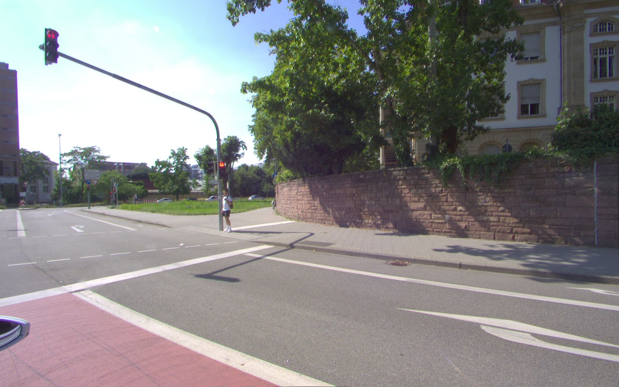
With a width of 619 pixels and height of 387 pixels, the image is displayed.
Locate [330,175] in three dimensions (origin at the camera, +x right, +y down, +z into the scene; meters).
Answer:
(1.00, -1.08, 15.19)

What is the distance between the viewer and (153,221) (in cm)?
2013

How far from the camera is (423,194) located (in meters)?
11.3

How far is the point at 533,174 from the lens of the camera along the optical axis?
9.01 meters

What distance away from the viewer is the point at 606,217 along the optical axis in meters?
8.06

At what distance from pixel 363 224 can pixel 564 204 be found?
22.3 ft

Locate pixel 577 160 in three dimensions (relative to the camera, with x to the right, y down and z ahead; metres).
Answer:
(6.99, -0.98, 8.25)

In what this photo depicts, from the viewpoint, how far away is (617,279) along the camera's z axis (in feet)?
18.7

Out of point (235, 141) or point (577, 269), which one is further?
point (235, 141)

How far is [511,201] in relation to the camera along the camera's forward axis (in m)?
9.37

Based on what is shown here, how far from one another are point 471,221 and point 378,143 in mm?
7124

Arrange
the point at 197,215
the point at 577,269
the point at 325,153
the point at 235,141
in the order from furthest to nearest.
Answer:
the point at 235,141
the point at 197,215
the point at 325,153
the point at 577,269

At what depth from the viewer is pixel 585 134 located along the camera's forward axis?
8569mm

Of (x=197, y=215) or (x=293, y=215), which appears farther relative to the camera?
(x=197, y=215)

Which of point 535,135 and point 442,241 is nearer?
point 442,241

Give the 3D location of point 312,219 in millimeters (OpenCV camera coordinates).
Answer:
(126, 1042, 16833)

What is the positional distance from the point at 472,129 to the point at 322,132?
277 inches

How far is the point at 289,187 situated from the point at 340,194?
5935 millimetres

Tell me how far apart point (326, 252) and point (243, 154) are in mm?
47192

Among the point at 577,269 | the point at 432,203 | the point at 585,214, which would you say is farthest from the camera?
the point at 432,203

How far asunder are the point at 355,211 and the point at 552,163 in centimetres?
703

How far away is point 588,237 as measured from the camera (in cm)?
829

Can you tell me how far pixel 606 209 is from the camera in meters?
8.05
